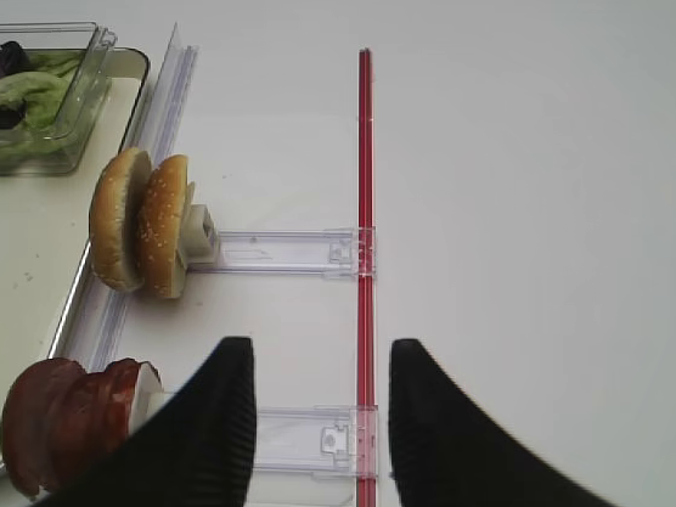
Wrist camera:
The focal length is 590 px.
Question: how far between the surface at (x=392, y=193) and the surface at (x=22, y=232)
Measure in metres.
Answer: 0.271 m

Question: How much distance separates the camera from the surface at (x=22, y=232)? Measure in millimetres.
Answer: 427 mm

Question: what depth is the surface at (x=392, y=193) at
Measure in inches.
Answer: 17.5 in

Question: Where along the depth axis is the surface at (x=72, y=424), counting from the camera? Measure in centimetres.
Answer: 29.1 cm

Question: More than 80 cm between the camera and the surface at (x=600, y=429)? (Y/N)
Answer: N

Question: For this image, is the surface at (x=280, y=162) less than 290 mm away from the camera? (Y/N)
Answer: N

